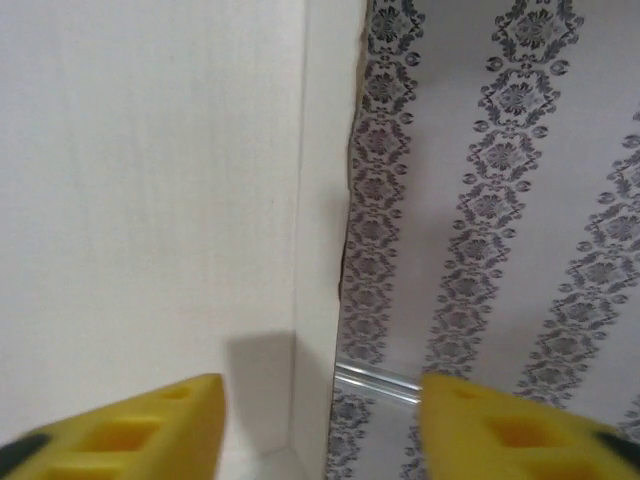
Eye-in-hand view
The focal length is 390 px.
Estimate the real-world distance between the point at (462,455) and the point at (587,136). A string stretched from the point at (462,455) to the point at (587,136) would measure 16.0 inches.
From the camera's point of view, is the point at (566,449) more than 1 inch away? Answer yes or no. yes
closest to cam between the point at (387,372) and the point at (431,118)? Looking at the point at (387,372) and the point at (431,118), the camera sits closer to the point at (431,118).
distance camera the point at (587,136) The depth of the point at (587,136) is 14.7 inches.
What's the depth of the point at (552,118) in this frame? The camera is separated from the point at (552,118) by 14.7 inches.
In three-dimensional space, how far apart are the point at (387,372) and the point at (566,449)? A straight line from the point at (387,372) to the point at (566,449) would be 24.5 inches long.
